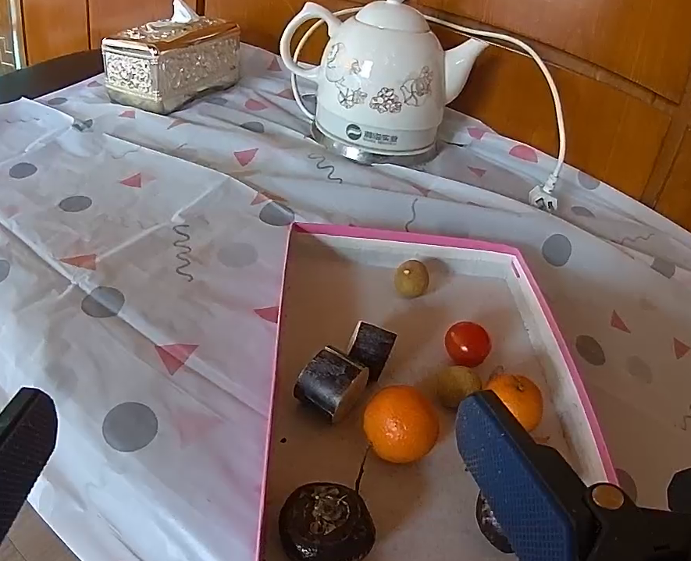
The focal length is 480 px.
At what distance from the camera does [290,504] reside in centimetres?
20.1

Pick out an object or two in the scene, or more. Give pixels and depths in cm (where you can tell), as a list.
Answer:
- silver tissue box (170,64): 52.6 cm
- white electric kettle (377,90): 47.2 cm
- red tomato (467,343): 29.9 cm
- pink-rimmed tray (281,411)

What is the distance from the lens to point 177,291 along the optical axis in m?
0.320

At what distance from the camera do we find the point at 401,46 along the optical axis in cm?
45.8

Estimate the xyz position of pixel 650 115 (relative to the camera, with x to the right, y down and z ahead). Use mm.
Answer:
(387, -189, 479)

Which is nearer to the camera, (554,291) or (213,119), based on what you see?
(554,291)

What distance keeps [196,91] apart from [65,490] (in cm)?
53.4

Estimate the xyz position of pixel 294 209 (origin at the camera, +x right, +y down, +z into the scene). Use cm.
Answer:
(-4.4, -6.3, 42.0)

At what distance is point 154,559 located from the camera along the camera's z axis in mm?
196

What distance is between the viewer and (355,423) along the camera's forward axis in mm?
262

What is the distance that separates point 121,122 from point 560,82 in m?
0.548

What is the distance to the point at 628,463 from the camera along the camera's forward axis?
27.0 cm

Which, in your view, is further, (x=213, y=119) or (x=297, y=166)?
(x=213, y=119)

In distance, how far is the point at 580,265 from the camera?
0.426 metres

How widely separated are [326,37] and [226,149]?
0.893 feet

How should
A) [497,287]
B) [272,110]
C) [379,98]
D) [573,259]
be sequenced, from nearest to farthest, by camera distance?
1. [497,287]
2. [573,259]
3. [379,98]
4. [272,110]

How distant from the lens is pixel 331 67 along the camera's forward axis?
0.491m

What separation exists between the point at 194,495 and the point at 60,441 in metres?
0.087
